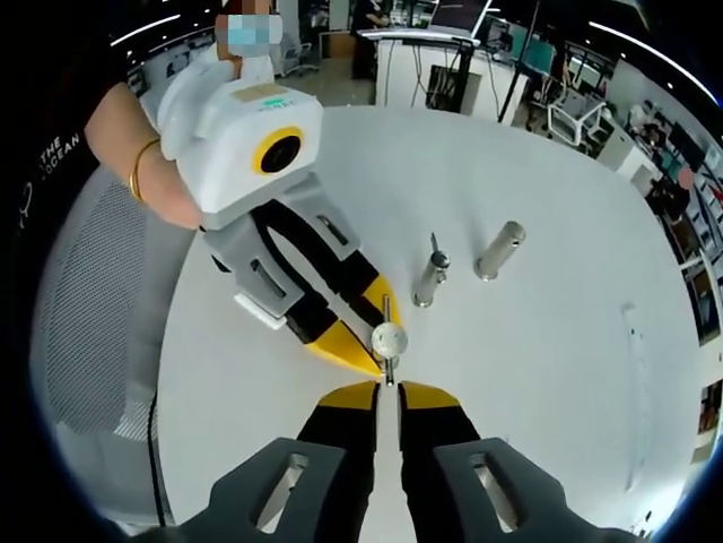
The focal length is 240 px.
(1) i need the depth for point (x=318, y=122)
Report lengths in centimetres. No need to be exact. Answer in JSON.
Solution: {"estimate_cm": 9}
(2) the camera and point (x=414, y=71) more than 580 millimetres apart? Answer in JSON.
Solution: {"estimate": true}
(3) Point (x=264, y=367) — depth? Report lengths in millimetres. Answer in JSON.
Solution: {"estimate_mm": 168}
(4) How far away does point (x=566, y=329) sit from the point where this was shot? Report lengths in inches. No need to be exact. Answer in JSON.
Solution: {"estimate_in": 7}
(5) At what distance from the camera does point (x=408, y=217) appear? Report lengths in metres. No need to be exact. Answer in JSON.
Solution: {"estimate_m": 0.25}
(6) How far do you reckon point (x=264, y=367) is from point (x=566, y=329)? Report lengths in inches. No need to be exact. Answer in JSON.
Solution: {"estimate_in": 11}
